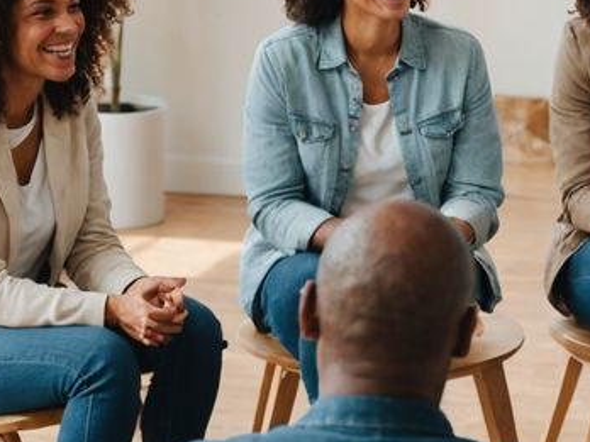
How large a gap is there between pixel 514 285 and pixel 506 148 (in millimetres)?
1164

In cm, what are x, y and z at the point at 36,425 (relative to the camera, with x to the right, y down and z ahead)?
(-38, 30, 278)

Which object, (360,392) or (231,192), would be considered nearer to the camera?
(360,392)

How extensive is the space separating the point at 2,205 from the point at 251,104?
1.79 feet

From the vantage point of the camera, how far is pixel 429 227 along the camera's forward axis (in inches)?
68.5

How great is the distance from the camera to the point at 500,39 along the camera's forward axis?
604 cm

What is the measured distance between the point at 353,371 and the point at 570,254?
60.2 inches

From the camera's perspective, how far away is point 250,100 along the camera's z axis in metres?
3.30

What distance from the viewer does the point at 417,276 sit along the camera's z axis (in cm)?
171

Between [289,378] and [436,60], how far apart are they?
622 millimetres

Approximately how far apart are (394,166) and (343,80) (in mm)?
178

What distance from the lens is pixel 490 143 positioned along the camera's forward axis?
130 inches

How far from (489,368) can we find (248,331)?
42 cm

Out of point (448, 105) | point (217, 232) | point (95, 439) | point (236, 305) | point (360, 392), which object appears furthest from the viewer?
point (217, 232)

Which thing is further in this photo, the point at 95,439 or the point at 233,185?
the point at 233,185

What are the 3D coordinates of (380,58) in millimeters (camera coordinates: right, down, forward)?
(153, -291, 3307)

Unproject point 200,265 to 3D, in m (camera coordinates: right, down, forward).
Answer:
(-0.26, 0.12, 5.31)

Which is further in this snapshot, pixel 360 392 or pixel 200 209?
pixel 200 209

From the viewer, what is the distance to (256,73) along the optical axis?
3294 mm

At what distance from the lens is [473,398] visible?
406cm

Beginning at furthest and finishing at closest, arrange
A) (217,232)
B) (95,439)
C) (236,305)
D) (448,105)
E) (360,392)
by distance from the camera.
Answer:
(217,232) → (236,305) → (448,105) → (95,439) → (360,392)

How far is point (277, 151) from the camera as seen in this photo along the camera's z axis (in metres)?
3.27

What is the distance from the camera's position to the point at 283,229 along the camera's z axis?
319cm
